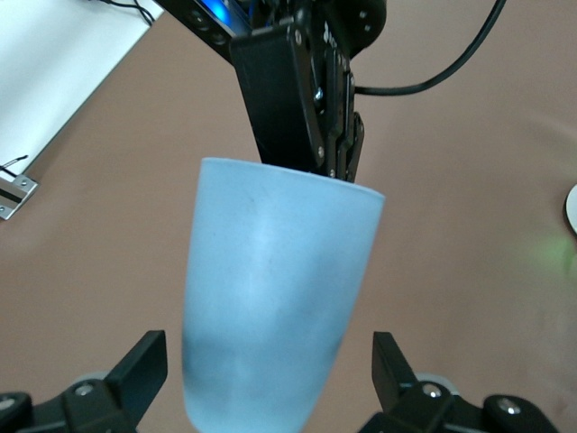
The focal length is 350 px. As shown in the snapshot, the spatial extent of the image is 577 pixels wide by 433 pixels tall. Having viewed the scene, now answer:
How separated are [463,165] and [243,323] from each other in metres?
0.69

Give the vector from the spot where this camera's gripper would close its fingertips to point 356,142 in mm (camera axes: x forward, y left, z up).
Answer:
(54, -51, 111)

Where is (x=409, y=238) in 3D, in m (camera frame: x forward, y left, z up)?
(0.657, -0.223, -0.034)

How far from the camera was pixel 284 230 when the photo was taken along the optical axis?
13.0cm

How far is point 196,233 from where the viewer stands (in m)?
0.15

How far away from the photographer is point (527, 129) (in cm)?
73.8

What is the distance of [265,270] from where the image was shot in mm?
132

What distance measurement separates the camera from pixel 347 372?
0.59m

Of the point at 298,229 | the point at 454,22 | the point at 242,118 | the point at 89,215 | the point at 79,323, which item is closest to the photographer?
the point at 298,229

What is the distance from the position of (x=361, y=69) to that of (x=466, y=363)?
0.61 metres

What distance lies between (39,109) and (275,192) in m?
0.76

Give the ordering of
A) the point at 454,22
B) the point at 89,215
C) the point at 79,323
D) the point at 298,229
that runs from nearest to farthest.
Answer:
the point at 298,229, the point at 79,323, the point at 89,215, the point at 454,22

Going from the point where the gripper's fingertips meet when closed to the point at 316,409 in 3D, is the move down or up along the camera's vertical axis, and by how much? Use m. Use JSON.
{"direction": "down", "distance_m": 0.249}

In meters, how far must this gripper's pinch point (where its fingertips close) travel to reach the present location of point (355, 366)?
0.48

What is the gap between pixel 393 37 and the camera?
2.553 feet

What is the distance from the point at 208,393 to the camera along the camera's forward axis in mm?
149

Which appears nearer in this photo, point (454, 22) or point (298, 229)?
point (298, 229)

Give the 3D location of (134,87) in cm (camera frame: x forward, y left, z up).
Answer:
(70.3, 31.7, 26.8)

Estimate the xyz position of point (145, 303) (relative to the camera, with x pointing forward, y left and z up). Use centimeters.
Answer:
(59.5, 24.9, -14.2)

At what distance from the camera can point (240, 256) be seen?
0.13 m

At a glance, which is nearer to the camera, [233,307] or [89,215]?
[233,307]

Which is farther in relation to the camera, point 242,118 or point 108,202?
point 242,118

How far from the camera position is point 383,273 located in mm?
636

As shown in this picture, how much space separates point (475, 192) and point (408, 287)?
24.1 centimetres

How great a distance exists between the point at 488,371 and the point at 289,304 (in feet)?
2.04

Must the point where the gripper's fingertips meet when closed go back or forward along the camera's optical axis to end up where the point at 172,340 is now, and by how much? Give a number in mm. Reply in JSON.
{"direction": "forward", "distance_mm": 419}

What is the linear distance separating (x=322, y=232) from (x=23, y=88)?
813 millimetres
